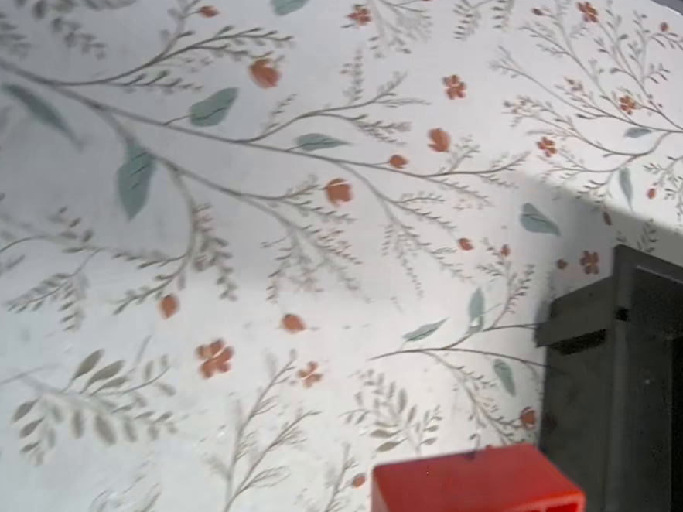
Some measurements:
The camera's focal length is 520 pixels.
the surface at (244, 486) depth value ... 25.6 centimetres
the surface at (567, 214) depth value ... 33.1 centimetres
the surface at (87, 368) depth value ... 26.0 centimetres
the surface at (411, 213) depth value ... 30.9 centimetres
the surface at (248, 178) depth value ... 29.7 centimetres
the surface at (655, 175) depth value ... 35.5 centimetres
